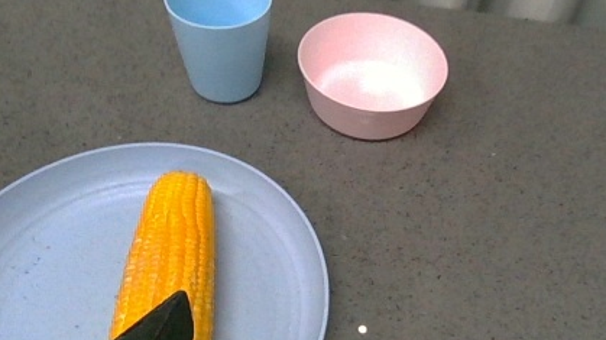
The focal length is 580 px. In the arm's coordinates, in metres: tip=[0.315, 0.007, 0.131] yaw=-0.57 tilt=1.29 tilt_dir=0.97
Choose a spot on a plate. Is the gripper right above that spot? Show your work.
Plate: at (10, 304)
Going straight down, the gripper lands: below the picture
Offset right in the picture ≈ -0.193 m
Offset up in the picture ≈ 0.119 m
Picture right, in the arm's axes = (cos(yaw), sin(yaw)) = (cos(-0.57), sin(-0.57)) = (0.842, -0.540)
Picture up, in the arm's axes = (-sin(yaw), cos(yaw)) = (0.540, 0.842)
Move = offset right × picture right + offset up × picture up = -0.193 × (0.842, -0.540) + 0.119 × (0.540, 0.842) = (-0.098, 0.204) m
New position = tip + move = (0.315, 0.007) + (-0.098, 0.204) = (0.217, 0.211) m
Distance to move = √((-0.098)² + 0.204²) = 0.226 m
Lined up (within 0.02 m)? 0.226 ≥ 0.02, so no
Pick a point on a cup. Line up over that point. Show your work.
Cup: at (219, 5)
Going straight down, the gripper lands: below the picture
Offset right in the picture ≈ -0.114 m
Offset up in the picture ≈ 0.360 m
Picture right, in the arm's axes = (cos(yaw), sin(yaw)) = (cos(-0.57), sin(-0.57)) = (0.842, -0.540)
Picture up, in the arm's axes = (-sin(yaw), cos(yaw)) = (0.540, 0.842)
Move = offset right × picture right + offset up × picture up = -0.114 × (0.842, -0.540) + 0.360 × (0.540, 0.842) = (0.098, 0.365) m
New position = tip + move = (0.315, 0.007) + (0.098, 0.365) = (0.413, 0.372) m
Distance to move = √(0.098² + 0.365²) = 0.378 m
Lined up already (within 0.02 m)? 0.378 ≥ 0.02, so no
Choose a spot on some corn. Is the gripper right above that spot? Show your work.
Corn: at (171, 258)
Going straight down, the gripper lands: below the picture
Offset right in the picture ≈ -0.099 m
Offset up in the picture ≈ 0.130 m
Picture right, in the arm's axes = (cos(yaw), sin(yaw)) = (cos(-0.57), sin(-0.57)) = (0.842, -0.540)
Picture up, in the arm's axes = (-sin(yaw), cos(yaw)) = (0.540, 0.842)
Move = offset right × picture right + offset up × picture up = -0.099 × (0.842, -0.540) + 0.130 × (0.540, 0.842) = (-0.013, 0.163) m
New position = tip + move = (0.315, 0.007) + (-0.013, 0.163) = (0.302, 0.170) m
Distance to move = √((-0.013)² + 0.163²) = 0.164 m
Lined up (within 0.02 m)? 0.164 ≥ 0.02, so no
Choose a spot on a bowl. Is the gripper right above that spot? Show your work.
Bowl: at (373, 70)
Going straight down, the gripper lands: below the picture
Offset right in the picture ≈ 0.016 m
Offset up in the picture ≈ 0.366 m
Picture right, in the arm's axes = (cos(yaw), sin(yaw)) = (cos(-0.57), sin(-0.57)) = (0.842, -0.540)
Picture up, in the arm's axes = (-sin(yaw), cos(yaw)) = (0.540, 0.842)
Move = offset right × picture right + offset up × picture up = 0.016 × (0.842, -0.540) + 0.366 × (0.540, 0.842) = (0.211, 0.300) m
New position = tip + move = (0.315, 0.007) + (0.211, 0.300) = (0.526, 0.307) m
Distance to move = √(0.211² + 0.300²) = 0.367 m
Lined up (within 0.02 m)? 0.367 ≥ 0.02, so no
